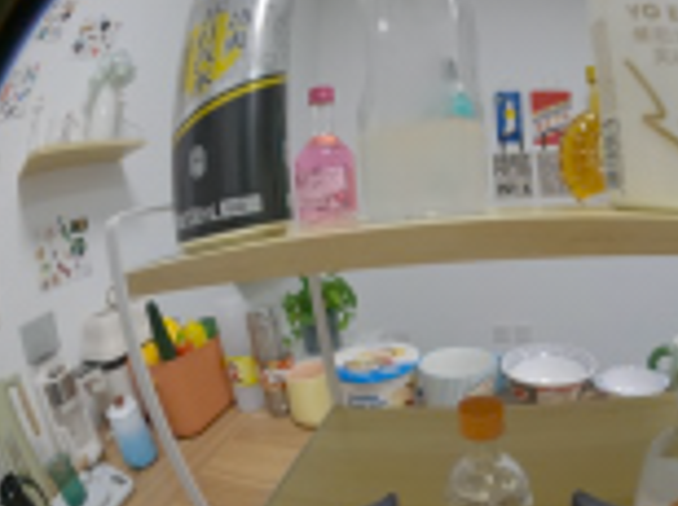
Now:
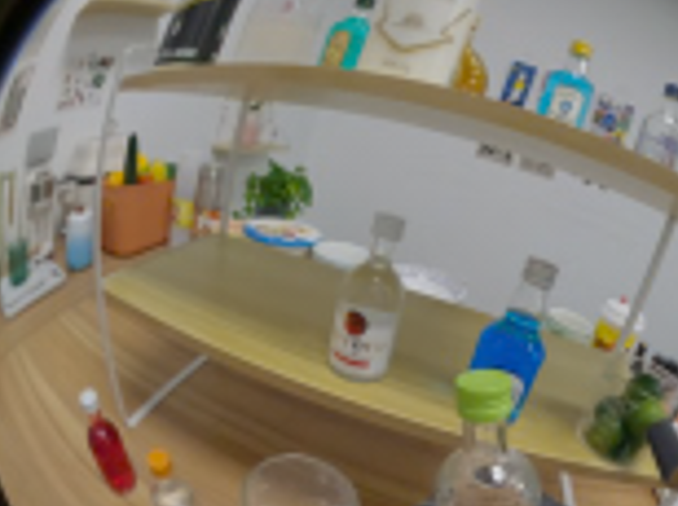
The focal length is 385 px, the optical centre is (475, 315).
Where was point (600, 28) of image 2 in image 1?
[561, 30]
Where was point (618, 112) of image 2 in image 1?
hidden
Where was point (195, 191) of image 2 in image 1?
[250, 344]
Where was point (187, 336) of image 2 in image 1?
out of view
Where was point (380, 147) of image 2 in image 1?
hidden
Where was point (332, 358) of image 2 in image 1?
out of view
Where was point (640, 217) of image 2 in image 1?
hidden
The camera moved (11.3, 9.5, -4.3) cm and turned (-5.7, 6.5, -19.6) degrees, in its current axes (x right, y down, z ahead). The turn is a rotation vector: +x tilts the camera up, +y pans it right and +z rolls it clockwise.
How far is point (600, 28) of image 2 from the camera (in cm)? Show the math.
Match in image 1: (561, 30)
Lens distortion: too large to triangulate
Depth ~ 153.3 cm
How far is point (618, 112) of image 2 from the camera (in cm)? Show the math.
Match in image 1: hidden, so can't triangulate
Depth ~ 169.0 cm
